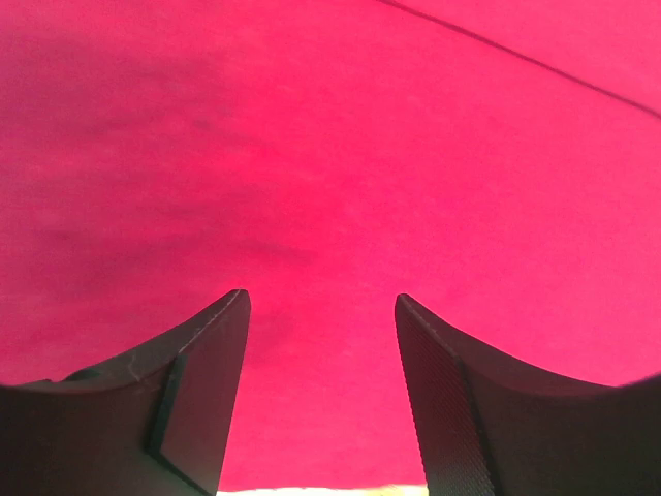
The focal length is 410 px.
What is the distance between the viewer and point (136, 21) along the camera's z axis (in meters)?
0.141

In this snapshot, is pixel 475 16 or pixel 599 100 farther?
pixel 599 100

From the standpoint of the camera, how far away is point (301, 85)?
16.2 centimetres

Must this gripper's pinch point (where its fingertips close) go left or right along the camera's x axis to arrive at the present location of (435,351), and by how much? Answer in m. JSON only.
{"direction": "right", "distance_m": 0.028}

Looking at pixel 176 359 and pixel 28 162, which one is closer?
pixel 176 359

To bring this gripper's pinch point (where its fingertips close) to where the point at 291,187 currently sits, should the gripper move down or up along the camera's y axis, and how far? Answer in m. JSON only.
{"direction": "up", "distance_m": 0.046}

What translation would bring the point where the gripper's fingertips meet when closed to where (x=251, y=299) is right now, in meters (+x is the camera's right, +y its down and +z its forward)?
(-0.032, 0.004, 0.040)

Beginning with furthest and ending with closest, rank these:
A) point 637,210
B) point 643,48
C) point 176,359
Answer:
point 637,210
point 643,48
point 176,359

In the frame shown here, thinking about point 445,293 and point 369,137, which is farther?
point 445,293

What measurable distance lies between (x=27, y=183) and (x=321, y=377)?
157 millimetres

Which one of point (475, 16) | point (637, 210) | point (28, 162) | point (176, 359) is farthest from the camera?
point (637, 210)

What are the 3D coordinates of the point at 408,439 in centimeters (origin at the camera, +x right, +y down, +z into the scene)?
(5.3, 11.5, 24.6)

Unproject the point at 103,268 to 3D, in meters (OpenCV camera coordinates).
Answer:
(-0.091, 0.007, 0.167)

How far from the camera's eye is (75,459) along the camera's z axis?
53 mm

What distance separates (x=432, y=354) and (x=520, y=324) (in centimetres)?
16.8

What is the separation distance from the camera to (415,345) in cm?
11.4

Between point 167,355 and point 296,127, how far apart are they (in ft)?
0.368

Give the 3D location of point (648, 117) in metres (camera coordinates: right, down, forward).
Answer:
(0.171, -0.070, 0.210)

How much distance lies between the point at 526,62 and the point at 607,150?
0.073 meters

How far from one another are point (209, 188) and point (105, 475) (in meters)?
0.124

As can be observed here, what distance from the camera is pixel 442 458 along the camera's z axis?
89 millimetres

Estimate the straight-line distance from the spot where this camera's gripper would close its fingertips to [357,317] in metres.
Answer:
0.063

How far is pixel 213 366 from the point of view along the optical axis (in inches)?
4.13

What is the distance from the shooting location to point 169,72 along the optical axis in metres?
0.149

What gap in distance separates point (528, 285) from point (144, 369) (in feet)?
0.703

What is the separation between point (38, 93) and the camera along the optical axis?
0.141 m

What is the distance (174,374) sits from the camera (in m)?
0.079
